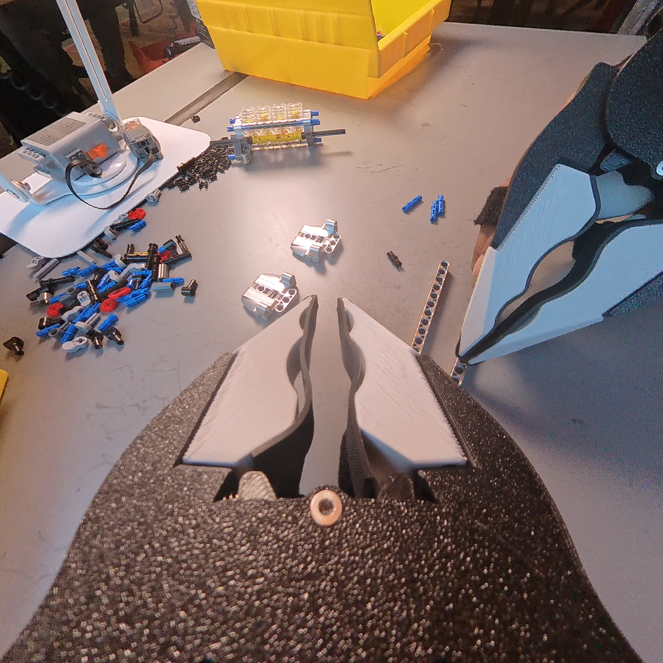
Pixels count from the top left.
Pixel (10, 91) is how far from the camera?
47.4in
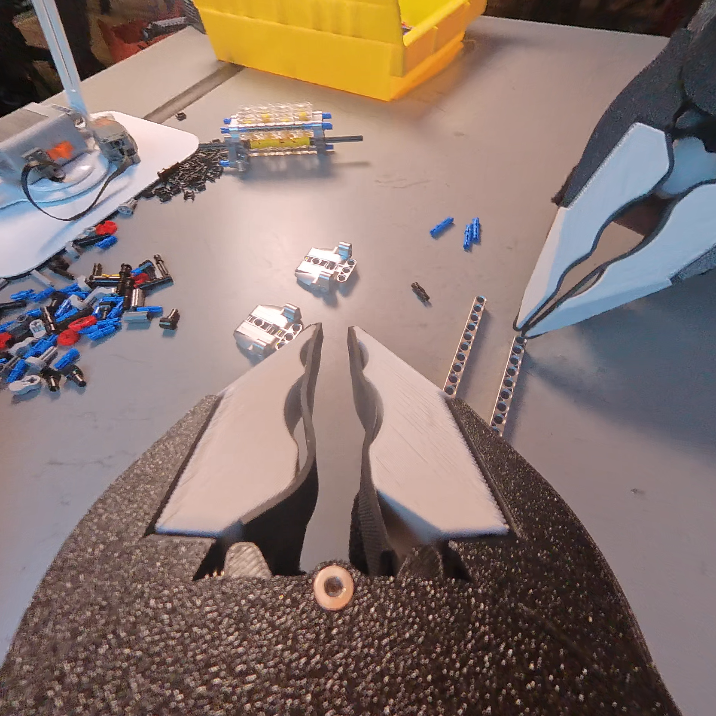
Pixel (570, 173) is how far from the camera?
11.8in
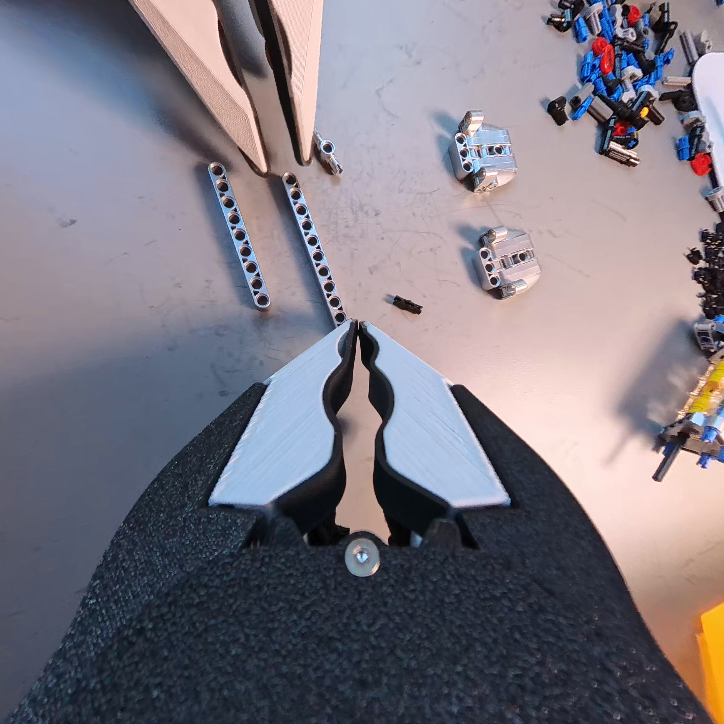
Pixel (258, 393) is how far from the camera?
3.7in
